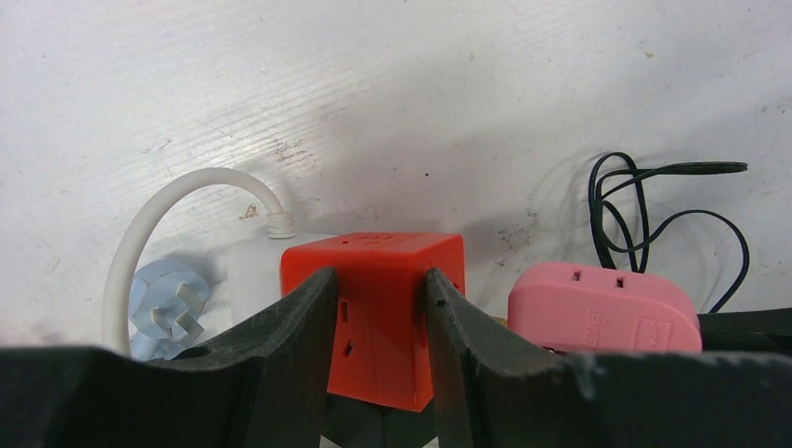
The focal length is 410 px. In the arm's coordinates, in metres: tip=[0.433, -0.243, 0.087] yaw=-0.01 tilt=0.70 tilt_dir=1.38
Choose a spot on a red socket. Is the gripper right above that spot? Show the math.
Red socket: pixel (374, 250)
Where the gripper would land: (380, 274)
Error right in the picture: about -0.002 m
Error up in the picture: about 0.010 m
Picture right, in the arm's axes = (cos(yaw), sin(yaw)) = (cos(-0.01), sin(-0.01)) = (1.000, -0.010)
Picture up, in the arm's axes = (-sin(yaw), cos(yaw)) = (0.010, 1.000)
Move = error right * picture right + error up * picture up = -0.002 * (1.000, -0.010) + 0.010 * (0.010, 1.000) = (-0.002, 0.010) m
Goal = tip + move = (0.433, -0.243) + (-0.002, 0.010) = (0.431, -0.233) m
Distance to move = sqrt((-0.002)^2 + 0.010^2) = 0.010 m
Lined up (within 0.02 m)? 0.010 < 0.02, so yes
